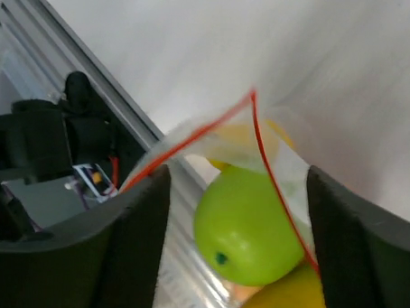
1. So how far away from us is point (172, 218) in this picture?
454 mm
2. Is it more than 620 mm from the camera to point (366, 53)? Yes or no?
no
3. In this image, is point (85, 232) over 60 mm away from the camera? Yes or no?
yes
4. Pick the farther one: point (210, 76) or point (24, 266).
point (210, 76)
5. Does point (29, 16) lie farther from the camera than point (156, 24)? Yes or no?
yes
